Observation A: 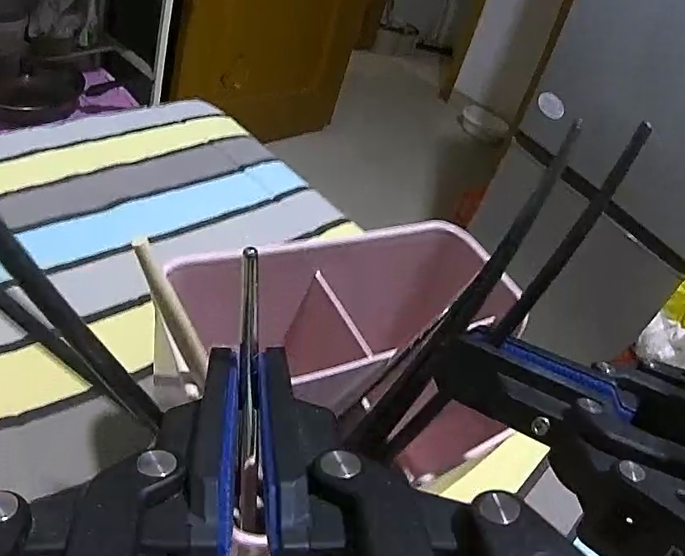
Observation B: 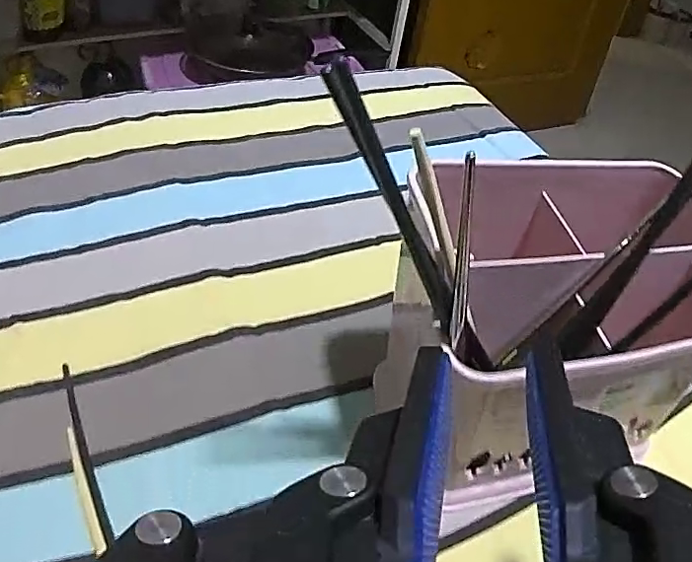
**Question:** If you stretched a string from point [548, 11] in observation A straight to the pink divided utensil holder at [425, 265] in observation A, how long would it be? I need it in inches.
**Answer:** 107.1

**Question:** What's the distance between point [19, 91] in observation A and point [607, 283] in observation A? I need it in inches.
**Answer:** 56.0

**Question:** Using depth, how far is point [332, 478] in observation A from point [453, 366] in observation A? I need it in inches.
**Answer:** 2.8

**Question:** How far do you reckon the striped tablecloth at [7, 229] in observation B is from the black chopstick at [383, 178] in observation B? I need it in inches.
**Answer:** 13.3

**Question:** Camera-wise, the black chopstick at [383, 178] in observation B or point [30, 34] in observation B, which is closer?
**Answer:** black chopstick at [383, 178] in observation B

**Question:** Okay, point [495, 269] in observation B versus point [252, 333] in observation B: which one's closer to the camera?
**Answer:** point [495, 269] in observation B

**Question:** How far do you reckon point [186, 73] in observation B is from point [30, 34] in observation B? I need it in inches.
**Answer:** 16.9

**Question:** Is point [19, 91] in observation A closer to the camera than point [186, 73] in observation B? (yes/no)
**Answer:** Yes.

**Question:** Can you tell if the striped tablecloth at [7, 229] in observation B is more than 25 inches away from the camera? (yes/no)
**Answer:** No.

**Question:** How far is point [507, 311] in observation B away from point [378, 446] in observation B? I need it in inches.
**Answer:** 6.9

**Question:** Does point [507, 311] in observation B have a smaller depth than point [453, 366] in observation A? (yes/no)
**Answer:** No.

